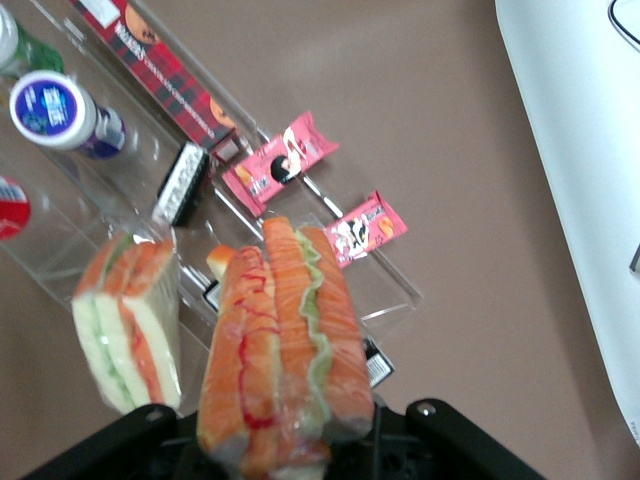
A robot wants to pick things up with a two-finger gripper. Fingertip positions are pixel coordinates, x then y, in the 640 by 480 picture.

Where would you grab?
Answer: [[261, 142], [301, 188]]

